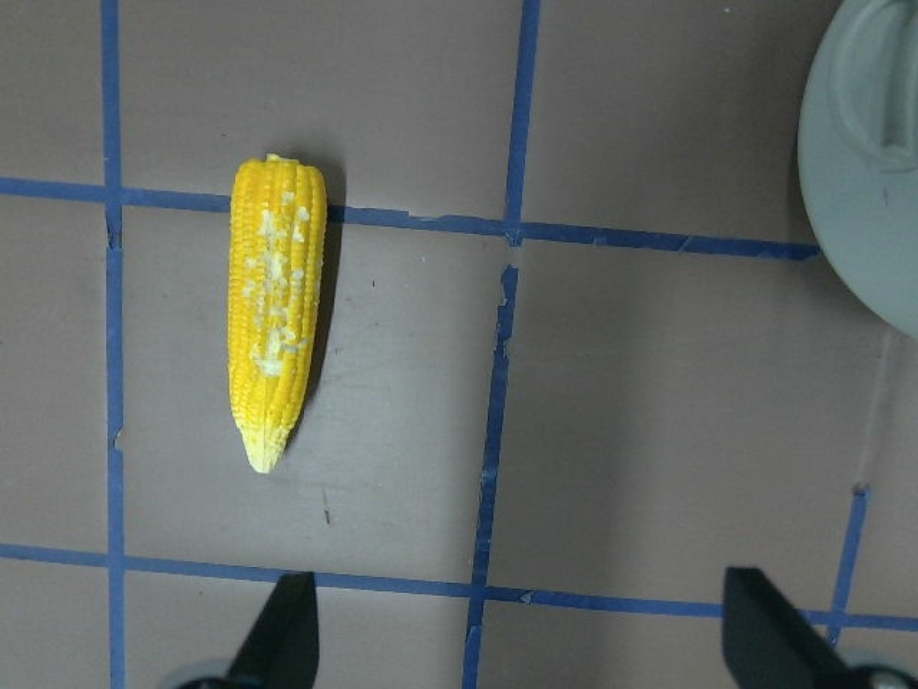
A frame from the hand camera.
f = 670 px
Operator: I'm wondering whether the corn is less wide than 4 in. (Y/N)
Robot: Y
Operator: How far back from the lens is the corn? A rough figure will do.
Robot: 14 in
